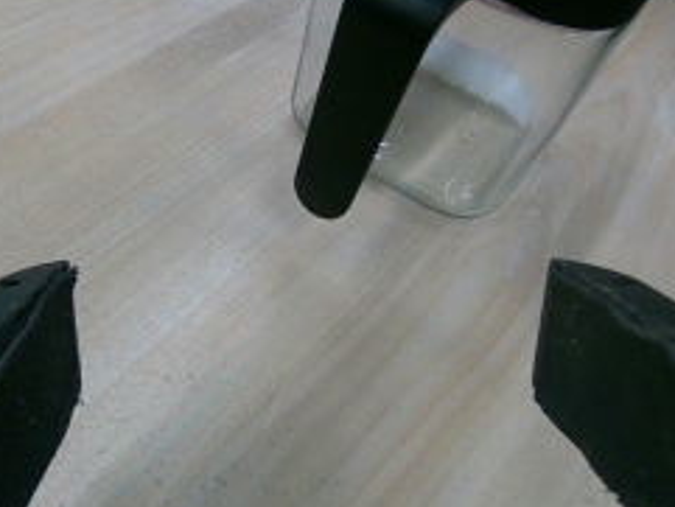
Distance from camera: which is greater, the spot at pixel 581,441 or the spot at pixel 662,214?
The spot at pixel 662,214
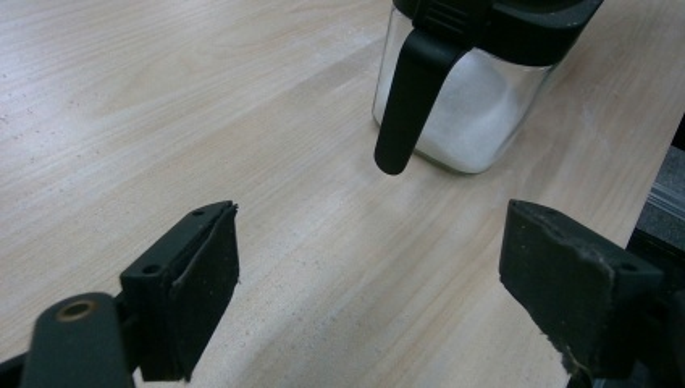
Distance from camera: which is greater, the spot at pixel 445,366 or the spot at pixel 364,241?
The spot at pixel 364,241
